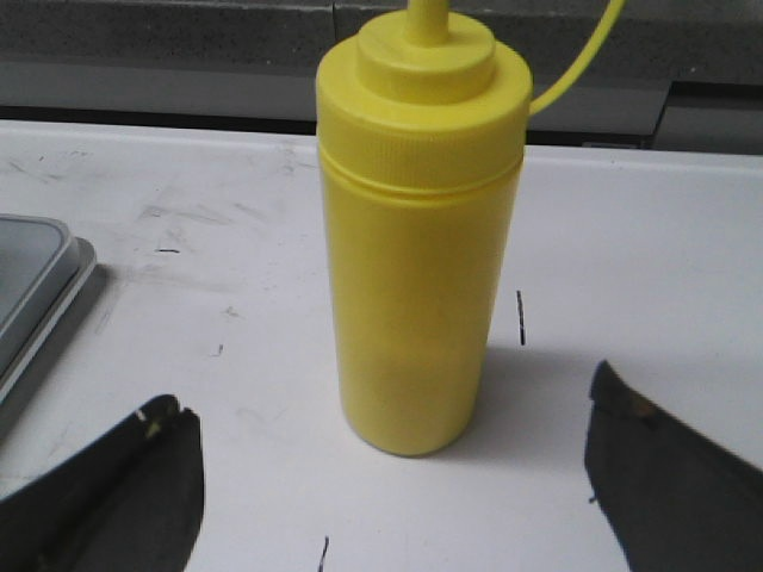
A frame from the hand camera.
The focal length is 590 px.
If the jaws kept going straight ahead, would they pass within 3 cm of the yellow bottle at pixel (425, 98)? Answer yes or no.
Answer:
No.
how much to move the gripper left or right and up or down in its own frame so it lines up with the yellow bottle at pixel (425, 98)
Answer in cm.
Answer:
0.9 cm right, 6.0 cm up.
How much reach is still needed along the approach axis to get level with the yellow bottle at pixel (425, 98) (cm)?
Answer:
Roughly 5.8 cm.
